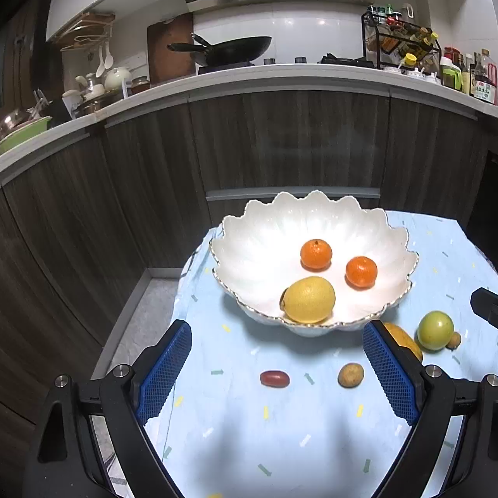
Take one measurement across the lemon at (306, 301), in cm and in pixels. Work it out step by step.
Actual size ≈ 6.3 cm
Edges: (281, 310), (334, 292)
Size in the image = √((334 − 281)² + (310 − 292)²) = 56 px
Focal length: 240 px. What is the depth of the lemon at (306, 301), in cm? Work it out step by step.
Depth = focal length × actual size ÷ size in the image = 240 × 6.3 ÷ 56 = 27.0 cm
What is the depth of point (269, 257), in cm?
38.4
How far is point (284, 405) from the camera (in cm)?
21.0
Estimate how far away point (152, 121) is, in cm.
58.3
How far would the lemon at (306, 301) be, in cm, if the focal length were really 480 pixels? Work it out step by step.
Depth = focal length × actual size ÷ size in the image = 480 × 6.3 ÷ 56 = 54.0 cm
